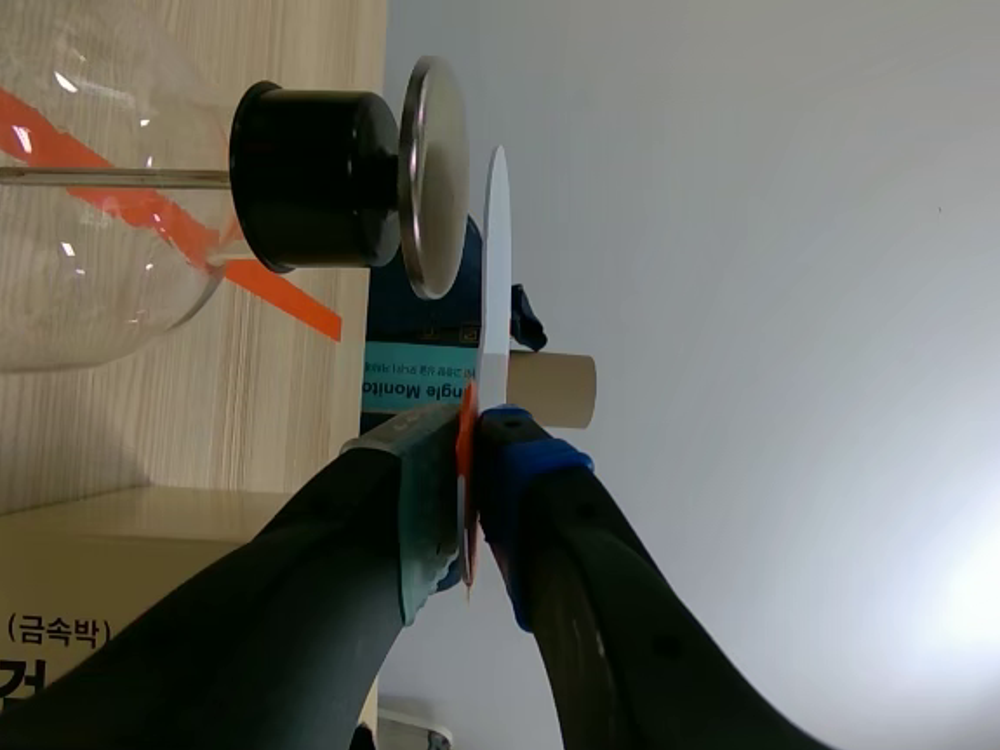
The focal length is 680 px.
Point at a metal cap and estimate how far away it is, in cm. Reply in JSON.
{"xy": [433, 122], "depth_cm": 14.4}
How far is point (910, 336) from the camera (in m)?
1.204
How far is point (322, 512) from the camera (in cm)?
8.5
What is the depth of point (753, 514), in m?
1.485
